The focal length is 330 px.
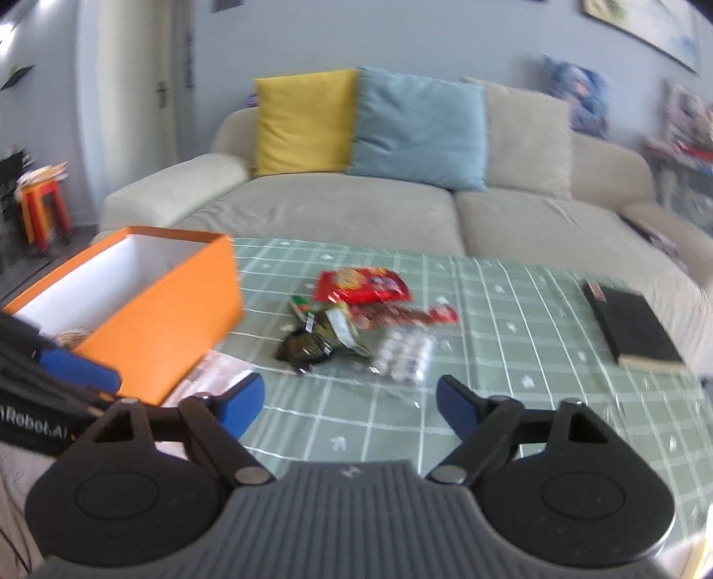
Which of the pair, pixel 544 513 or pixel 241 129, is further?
pixel 241 129

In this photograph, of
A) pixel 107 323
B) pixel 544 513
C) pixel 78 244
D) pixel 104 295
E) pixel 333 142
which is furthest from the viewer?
pixel 78 244

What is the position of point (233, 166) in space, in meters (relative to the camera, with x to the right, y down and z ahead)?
(-0.447, -0.500, 1.126)

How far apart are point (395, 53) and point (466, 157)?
647 millimetres

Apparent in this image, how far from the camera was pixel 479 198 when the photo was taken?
84.7cm

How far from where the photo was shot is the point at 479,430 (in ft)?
0.236

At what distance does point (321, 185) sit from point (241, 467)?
36.91 inches

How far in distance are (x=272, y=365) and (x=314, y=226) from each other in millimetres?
412

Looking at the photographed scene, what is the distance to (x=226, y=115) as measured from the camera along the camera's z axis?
1.376m

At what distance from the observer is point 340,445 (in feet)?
0.884

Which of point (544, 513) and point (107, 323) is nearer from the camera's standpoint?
point (544, 513)

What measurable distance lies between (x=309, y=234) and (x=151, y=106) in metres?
2.603

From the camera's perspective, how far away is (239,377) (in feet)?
1.053

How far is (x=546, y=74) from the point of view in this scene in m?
0.972

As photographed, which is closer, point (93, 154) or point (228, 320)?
point (228, 320)

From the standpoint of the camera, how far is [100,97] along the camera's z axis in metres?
1.495

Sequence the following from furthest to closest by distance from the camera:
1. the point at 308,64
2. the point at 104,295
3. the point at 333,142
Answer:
the point at 308,64, the point at 333,142, the point at 104,295

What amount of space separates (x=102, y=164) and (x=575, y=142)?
2780 mm

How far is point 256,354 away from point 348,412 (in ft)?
0.433

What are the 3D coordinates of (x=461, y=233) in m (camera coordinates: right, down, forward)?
(0.250, -0.152, 0.722)

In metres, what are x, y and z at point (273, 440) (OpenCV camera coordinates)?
(-0.069, 0.124, 0.271)

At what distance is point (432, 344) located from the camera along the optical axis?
0.381 meters

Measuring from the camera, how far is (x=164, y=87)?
6.994 ft
